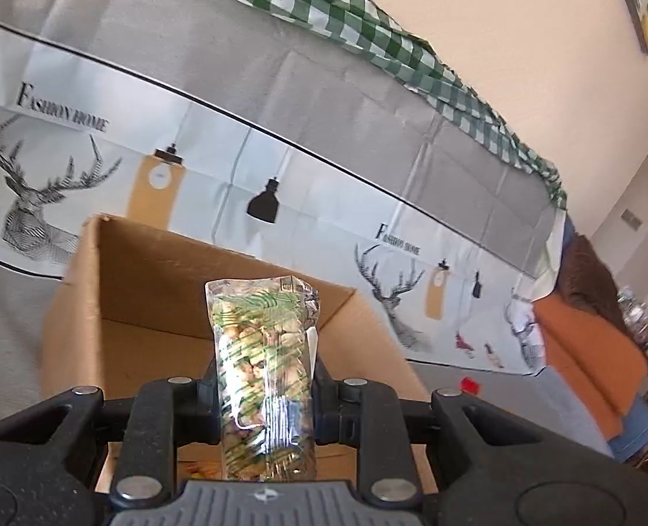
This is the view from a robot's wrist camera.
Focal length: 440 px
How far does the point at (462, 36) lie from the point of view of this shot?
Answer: 82.0 cm
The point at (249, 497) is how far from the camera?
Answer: 5.8 cm
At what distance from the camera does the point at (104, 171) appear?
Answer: 49.2 cm
